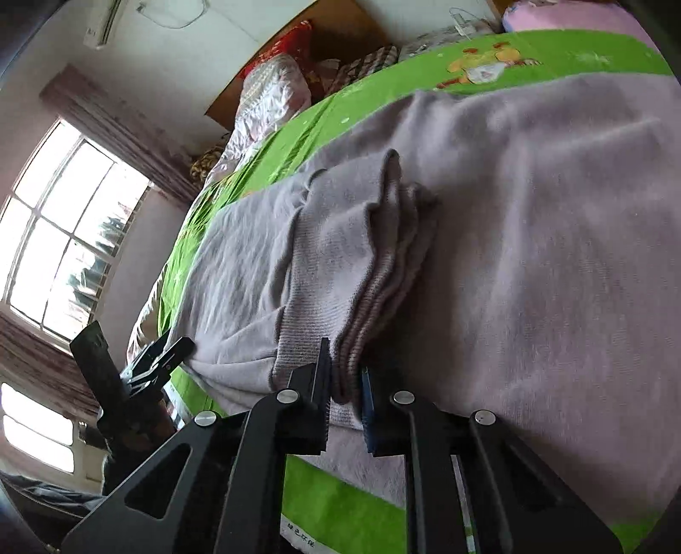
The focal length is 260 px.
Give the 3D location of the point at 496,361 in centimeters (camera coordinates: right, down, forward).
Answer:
(6.3, 3.2, 9.1)

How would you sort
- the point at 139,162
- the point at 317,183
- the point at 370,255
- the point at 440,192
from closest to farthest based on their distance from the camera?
1. the point at 370,255
2. the point at 440,192
3. the point at 317,183
4. the point at 139,162

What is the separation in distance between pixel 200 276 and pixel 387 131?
254 millimetres

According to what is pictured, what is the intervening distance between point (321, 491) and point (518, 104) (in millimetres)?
284

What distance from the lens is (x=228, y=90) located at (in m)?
1.414

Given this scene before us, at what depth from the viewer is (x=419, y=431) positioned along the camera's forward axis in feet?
0.206

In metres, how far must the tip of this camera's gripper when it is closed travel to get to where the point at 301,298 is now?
0.039

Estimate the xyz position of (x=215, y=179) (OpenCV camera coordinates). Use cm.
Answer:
(-70.9, -57.9, 126.8)

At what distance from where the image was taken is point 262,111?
109.4 centimetres

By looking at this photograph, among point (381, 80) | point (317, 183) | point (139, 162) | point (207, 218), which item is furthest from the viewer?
point (139, 162)

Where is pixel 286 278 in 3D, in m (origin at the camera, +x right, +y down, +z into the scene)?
(-0.036, -0.003, 0.165)

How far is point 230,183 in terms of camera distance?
0.538 meters

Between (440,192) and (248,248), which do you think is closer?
(440,192)

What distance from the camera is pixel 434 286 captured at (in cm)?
12.8

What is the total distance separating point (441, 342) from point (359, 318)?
4.0cm

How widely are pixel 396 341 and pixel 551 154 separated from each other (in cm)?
14.4

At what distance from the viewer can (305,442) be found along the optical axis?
67 mm

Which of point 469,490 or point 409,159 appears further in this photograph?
point 409,159

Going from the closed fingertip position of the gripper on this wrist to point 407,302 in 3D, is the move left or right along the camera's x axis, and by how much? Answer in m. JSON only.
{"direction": "right", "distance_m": 0.032}

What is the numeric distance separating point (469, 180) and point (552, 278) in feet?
0.257

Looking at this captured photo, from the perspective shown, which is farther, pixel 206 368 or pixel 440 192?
pixel 206 368

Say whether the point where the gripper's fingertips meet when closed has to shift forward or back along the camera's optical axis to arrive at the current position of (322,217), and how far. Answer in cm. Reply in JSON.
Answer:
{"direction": "forward", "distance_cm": 2.5}

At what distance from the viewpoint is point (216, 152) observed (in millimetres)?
1757

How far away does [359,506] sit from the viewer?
0.322 feet

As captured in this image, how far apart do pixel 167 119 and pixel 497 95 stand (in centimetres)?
271.4

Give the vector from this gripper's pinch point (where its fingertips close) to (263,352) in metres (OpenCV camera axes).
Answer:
(-0.049, 0.005, 0.021)

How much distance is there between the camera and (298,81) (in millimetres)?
934
